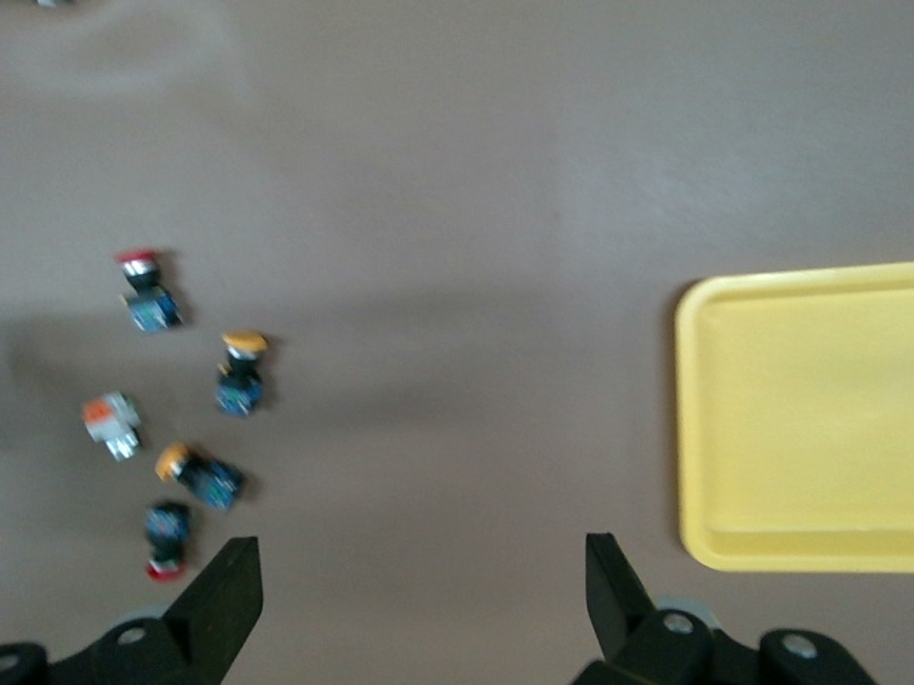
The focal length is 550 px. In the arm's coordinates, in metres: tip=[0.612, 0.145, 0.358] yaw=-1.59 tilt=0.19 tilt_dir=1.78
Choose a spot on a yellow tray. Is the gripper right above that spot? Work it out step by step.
Yellow tray: at (800, 414)
Going straight down, the gripper lands at: (514, 348)
Gap right in the image ~ 0.253 m
Gap up in the image ~ -0.055 m
Image right, in the arm's axes = (cos(yaw), sin(yaw)) = (cos(-1.59), sin(-1.59)) = (-0.019, -1.000)
Image up, in the arm's axes = (-sin(yaw), cos(yaw)) = (1.000, -0.019)
Move = gap right * image right + gap up * image up = 0.253 * (-0.019, -1.000) + (-0.055) * (1.000, -0.019) = (-0.060, -0.252) m
New position = tip + move = (0.612, 0.145) + (-0.060, -0.252) = (0.552, -0.107) m
Distance to move = sqrt((-0.060)**2 + (-0.252)**2) = 0.259 m
Lined up (within 0.02 m)? 0.259 >= 0.02, so no
